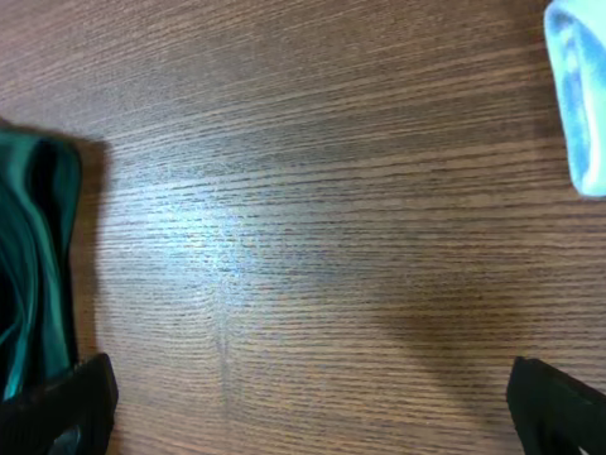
Q: Find the depth of the green fabric near 1,175. Reply in plain English.
A: From the lens, the green fabric near 1,175 is about 7.0 inches away.
Q: Is the gripper to the left of the green fabric near 1,175 in the image? Answer yes or no.
A: No.
Q: Measure how far the green fabric near 1,175 sits above or below the gripper's centerline in the wrist view. Reply in plain English.
A: To line the gripper up with the green fabric near 1,175 in its own frame, it must move 0.7 inches up.
